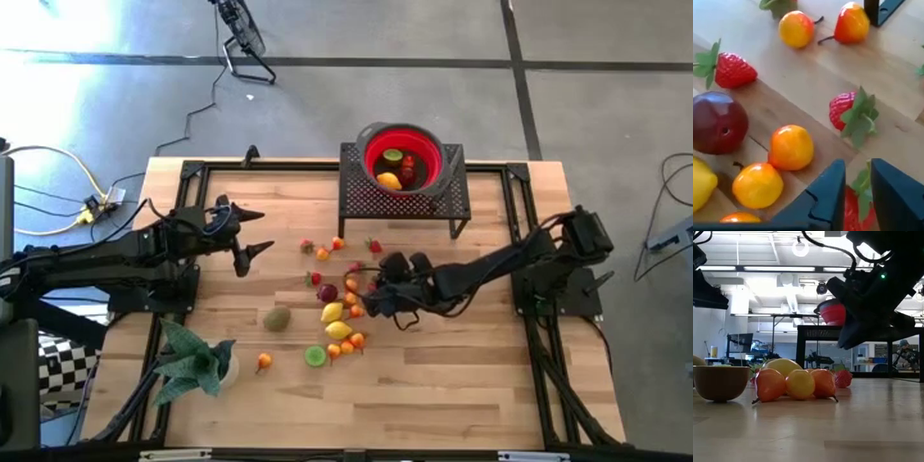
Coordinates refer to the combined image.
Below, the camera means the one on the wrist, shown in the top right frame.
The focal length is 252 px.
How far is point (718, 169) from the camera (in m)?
0.196
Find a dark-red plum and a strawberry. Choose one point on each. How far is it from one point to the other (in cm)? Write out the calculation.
Dark-red plum: at (711, 123), depth ≈ 17.0 cm
Strawberry: at (855, 209), depth ≈ 14.5 cm
Difference in the image plane ≈ 10.8 cm
Depth difference = 17.0 − 14.5 = 2.5 cm
Straight-line distance = √(difference in the image plane² + depth difference²) = √(10.8² + 2.5²) = 11.1 cm
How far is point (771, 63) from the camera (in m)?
0.234
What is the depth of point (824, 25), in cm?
24.6
